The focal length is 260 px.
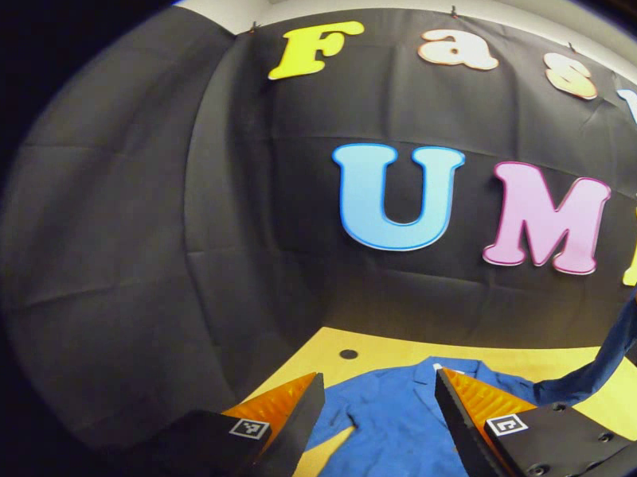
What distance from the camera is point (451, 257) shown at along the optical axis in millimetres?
590

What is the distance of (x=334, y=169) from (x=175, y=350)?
0.71 metres

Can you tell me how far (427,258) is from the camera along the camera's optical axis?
2.019 feet

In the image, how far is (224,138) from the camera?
2.378ft

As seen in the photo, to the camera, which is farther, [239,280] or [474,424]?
[239,280]

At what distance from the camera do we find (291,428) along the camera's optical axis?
0.08 meters

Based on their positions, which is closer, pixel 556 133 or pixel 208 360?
pixel 556 133

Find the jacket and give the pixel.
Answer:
(391,457)

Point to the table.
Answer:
(630, 405)

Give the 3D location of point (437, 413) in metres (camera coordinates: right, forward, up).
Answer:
(0.218, 0.353, -0.400)

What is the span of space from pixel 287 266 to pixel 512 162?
727mm

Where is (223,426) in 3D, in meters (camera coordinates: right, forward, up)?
(-0.042, 0.065, -0.075)

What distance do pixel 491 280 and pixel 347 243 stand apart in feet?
1.36

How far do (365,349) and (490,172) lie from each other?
0.64m

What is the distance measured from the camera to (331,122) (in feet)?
2.15

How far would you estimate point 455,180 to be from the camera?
0.55 metres

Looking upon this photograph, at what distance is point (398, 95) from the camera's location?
0.56 metres

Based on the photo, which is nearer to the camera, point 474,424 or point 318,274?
point 474,424

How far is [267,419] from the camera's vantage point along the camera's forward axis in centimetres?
8.1
